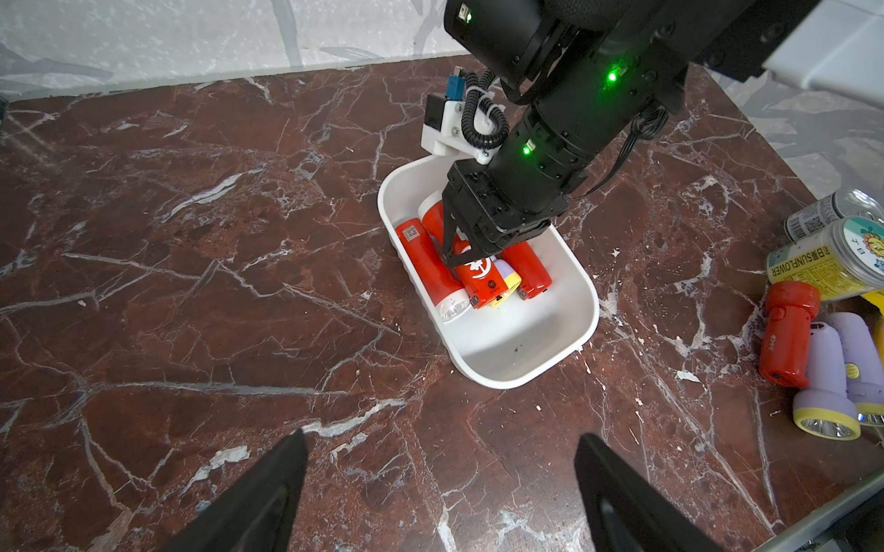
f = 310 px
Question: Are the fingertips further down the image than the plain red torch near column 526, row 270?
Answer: Yes

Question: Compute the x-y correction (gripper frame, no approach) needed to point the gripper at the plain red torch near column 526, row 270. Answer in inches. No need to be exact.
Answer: 4 inches to the right, then 3 inches down

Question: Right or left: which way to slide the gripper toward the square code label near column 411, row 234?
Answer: Left

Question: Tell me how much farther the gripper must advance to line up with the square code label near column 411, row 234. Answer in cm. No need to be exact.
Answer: 27 centimetres

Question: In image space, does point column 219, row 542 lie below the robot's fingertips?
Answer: Yes

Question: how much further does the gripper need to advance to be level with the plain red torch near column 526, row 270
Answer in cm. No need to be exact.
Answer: 25 centimetres

